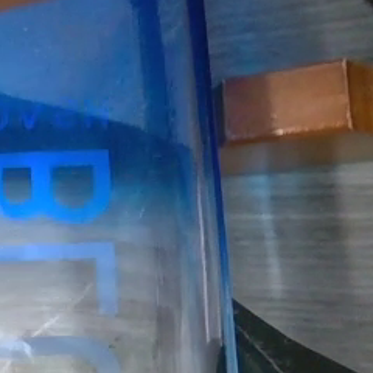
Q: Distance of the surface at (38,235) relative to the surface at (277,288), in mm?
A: I'd say 98 millimetres.
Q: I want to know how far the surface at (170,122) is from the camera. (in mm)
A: Roughly 111 millimetres.
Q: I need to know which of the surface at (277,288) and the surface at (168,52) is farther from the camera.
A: The surface at (277,288) sits farther back.
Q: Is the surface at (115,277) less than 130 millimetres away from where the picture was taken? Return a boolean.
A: true
